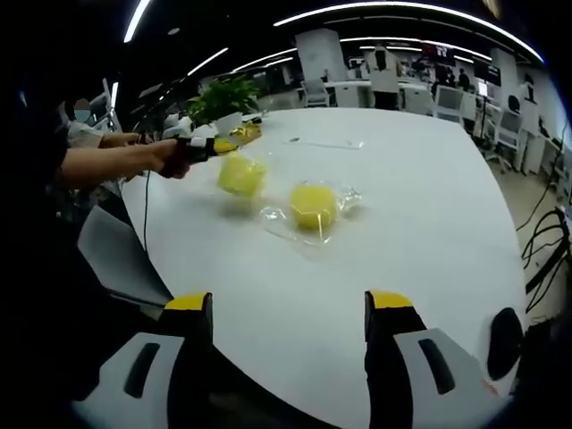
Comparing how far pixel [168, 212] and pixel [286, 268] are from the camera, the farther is pixel [168, 212].
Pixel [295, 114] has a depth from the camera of 102.9 cm.
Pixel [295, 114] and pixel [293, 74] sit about 461.5 cm from each other.
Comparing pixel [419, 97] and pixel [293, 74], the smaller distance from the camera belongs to pixel [419, 97].
